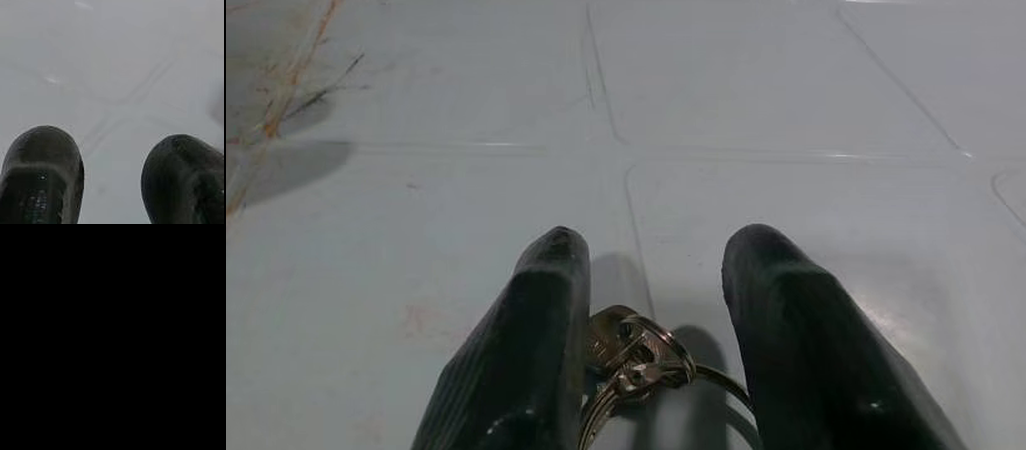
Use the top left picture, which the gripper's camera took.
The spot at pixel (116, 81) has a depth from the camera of 26 centimeters.
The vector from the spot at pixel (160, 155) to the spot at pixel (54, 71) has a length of 16 centimeters.
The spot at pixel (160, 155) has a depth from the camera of 10 centimeters.
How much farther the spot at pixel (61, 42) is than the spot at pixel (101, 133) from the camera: 6 centimeters.
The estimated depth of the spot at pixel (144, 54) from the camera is 29 centimeters.
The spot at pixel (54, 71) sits 24 centimeters from the camera.
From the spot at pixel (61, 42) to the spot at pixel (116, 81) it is 4 centimeters.
